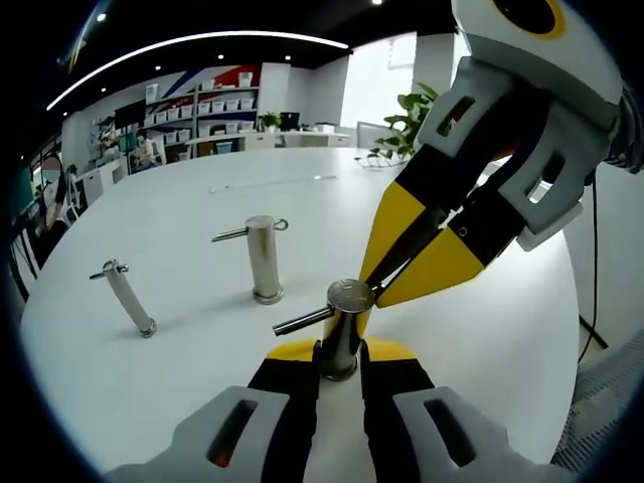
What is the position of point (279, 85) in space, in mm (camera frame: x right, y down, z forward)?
(-1404, -4079, 4115)

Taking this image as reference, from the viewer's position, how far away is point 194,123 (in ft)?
11.292

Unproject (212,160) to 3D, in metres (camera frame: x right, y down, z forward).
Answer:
(-0.461, -0.324, 0.662)

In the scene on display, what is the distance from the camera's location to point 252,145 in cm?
237.0

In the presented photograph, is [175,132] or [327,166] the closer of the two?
[327,166]

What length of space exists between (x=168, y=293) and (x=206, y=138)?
3429 mm

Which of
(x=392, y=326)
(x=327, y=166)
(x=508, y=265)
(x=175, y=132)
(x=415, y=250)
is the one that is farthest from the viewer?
(x=175, y=132)

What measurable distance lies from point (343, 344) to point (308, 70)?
20.963 feet

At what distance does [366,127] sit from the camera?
1.425 meters

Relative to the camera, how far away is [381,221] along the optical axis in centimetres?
8.9

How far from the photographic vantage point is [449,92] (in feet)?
0.227

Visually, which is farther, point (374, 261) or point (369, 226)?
point (369, 226)

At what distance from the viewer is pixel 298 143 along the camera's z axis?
13.338 feet

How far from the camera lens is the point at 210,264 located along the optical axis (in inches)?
7.27

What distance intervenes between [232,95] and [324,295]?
5.616 m

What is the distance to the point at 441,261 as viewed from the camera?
0.070 m

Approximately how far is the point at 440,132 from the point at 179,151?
18.013ft
